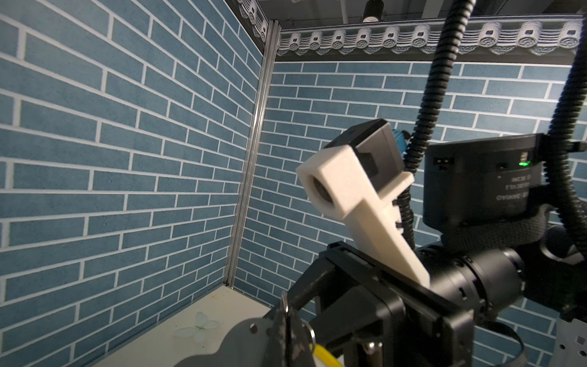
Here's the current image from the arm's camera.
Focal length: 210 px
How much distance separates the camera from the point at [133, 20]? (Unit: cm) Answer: 37.6 cm.
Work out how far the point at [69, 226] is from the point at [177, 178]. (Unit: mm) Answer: 225 mm.
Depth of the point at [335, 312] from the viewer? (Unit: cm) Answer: 10.3 cm.
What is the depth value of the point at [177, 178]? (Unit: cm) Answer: 54.1 cm.
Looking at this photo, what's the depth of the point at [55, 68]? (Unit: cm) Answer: 30.5 cm.
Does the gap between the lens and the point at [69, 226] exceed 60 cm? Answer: No.
